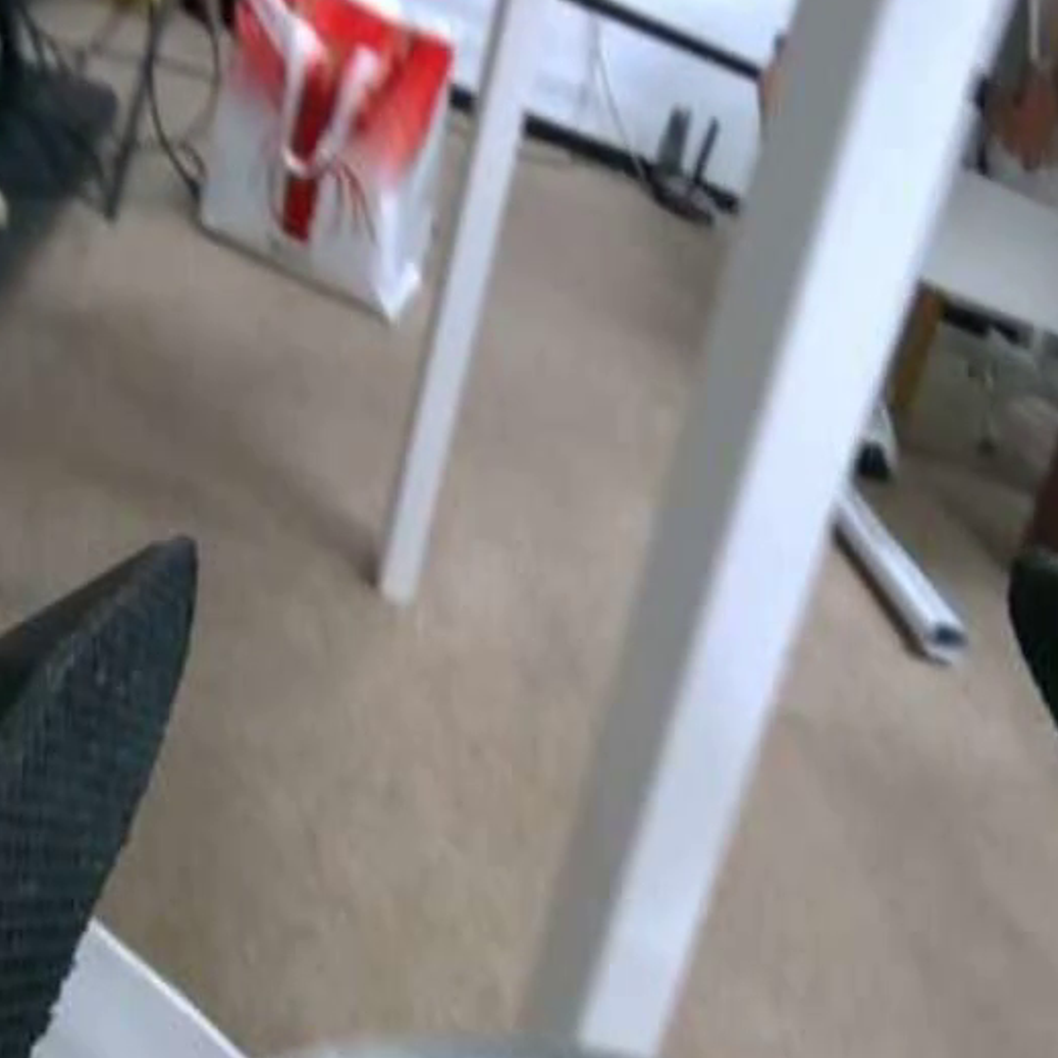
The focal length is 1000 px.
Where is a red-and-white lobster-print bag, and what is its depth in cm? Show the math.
Pixel: (339, 78)
Edge pixels: (218, 96), (441, 138)
Span in pixels = sqrt((441 - 218)**2 + (138 - 96)**2) = 227 px
Actual span ~ 29.5 cm
Distance from the camera = focal length * actual span / span in pixels = 1000 * 29.5 / 227 = 130.0 cm
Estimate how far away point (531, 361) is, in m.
1.409
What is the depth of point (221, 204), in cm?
134.8
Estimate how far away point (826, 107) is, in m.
0.214
